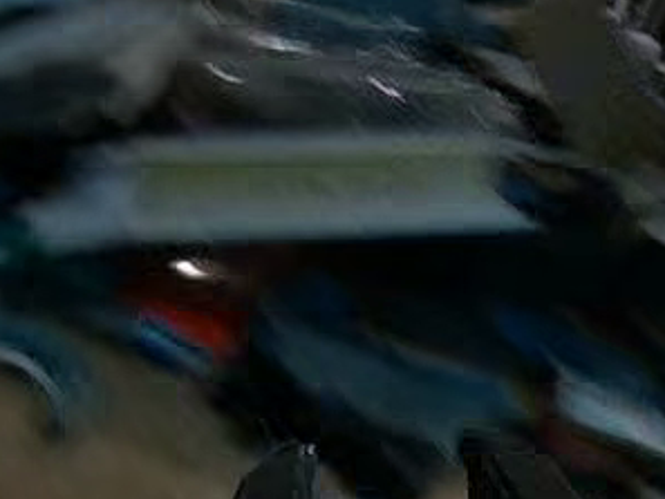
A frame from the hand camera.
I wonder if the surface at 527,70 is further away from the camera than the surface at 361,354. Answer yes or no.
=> Yes.
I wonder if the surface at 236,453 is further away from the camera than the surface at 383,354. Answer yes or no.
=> No.
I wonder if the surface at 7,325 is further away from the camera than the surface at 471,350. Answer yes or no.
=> No.
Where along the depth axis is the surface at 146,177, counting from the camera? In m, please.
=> 0.286 m.
